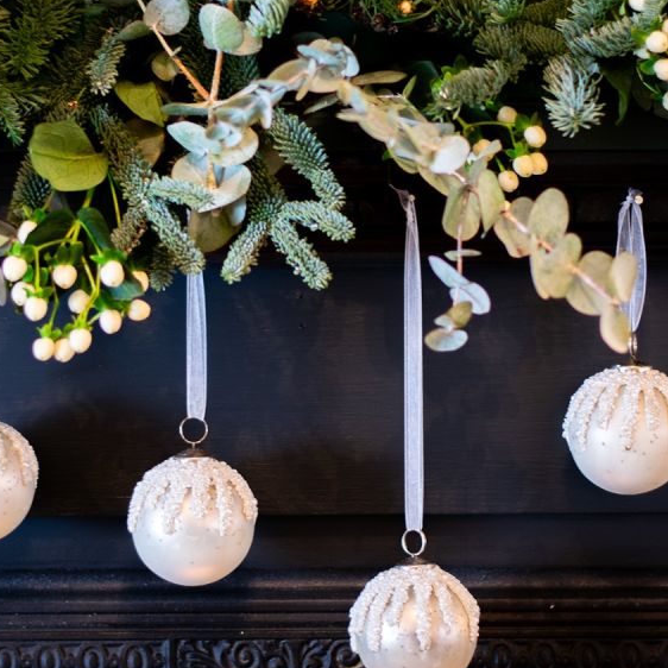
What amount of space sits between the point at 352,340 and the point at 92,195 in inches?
8.4

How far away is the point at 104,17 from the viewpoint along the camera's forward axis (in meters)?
0.64

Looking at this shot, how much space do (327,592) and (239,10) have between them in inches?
15.8

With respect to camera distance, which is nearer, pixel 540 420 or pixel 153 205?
pixel 153 205

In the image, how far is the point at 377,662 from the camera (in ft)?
2.09

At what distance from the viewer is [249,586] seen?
0.73 m

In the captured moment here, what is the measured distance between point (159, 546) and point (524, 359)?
294mm

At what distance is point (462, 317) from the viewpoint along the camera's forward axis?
0.49 m

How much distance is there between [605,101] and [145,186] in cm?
31

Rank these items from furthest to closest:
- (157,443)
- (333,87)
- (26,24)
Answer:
(157,443) → (26,24) → (333,87)

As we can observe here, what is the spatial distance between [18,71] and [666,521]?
1.78ft

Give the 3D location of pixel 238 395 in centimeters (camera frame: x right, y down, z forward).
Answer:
(-7, 4, 73)

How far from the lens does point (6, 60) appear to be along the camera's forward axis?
1.98 ft

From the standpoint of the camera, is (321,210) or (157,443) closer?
(321,210)

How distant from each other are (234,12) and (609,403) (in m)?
0.34

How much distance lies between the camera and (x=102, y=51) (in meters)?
0.61

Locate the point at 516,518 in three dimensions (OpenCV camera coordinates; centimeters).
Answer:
(13, 14, 75)

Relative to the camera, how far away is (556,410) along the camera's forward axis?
0.74 m

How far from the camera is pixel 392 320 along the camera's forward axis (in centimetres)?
74

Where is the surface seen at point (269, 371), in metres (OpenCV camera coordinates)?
(-0.05, 0.03, 0.73)

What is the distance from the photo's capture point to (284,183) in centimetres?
68

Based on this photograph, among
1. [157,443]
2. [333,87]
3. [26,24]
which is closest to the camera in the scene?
[333,87]
